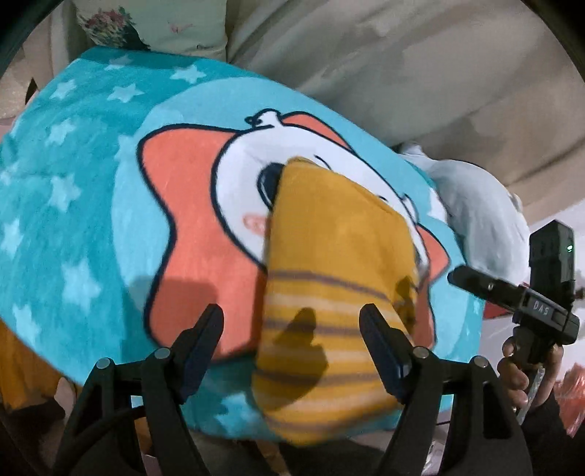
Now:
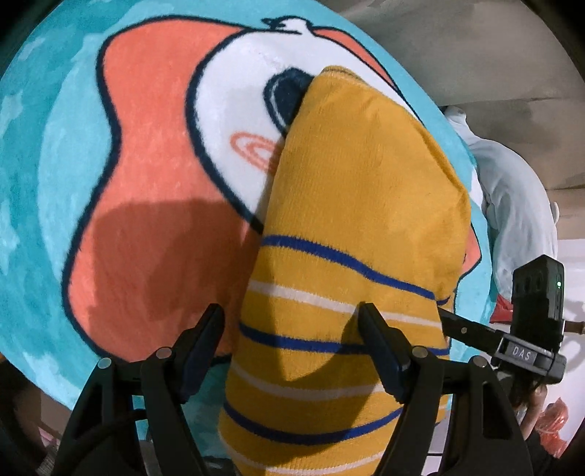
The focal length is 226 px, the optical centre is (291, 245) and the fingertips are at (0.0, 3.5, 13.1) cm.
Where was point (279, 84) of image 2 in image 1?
[265, 176]
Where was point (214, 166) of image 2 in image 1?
[237, 239]
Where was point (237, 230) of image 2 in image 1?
[257, 279]
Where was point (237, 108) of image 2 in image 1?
[242, 197]
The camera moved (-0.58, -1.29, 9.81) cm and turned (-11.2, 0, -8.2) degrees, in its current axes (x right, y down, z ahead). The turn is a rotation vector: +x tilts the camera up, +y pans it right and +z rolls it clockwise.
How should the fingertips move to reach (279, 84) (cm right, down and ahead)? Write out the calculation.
Same point in image 1: (265, 176)
Lens distortion: too large to triangulate
Depth ≈ 13.9 cm
Right of the camera ≈ -0.9 cm
Down from the camera ≈ -12.2 cm
Offset = (right, down, depth) − fingertips = (-0.9, -12.2, 13.9) − (0.0, 3.5, 13.1) = (-0.9, -15.7, 0.8) cm
If I closed now, would that point be between the fingertips? no
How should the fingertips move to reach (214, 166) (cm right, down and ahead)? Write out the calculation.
Same point in image 1: (237, 239)
Lens distortion: too large to triangulate
Depth ≈ 12.1 cm
Right of the camera ≈ -4.5 cm
Down from the camera ≈ -4.6 cm
Offset = (right, down, depth) − fingertips = (-4.5, -4.6, 12.1) − (0.0, 3.5, 13.1) = (-4.5, -8.1, -1.0) cm
If I closed now, would that point be between the fingertips? no
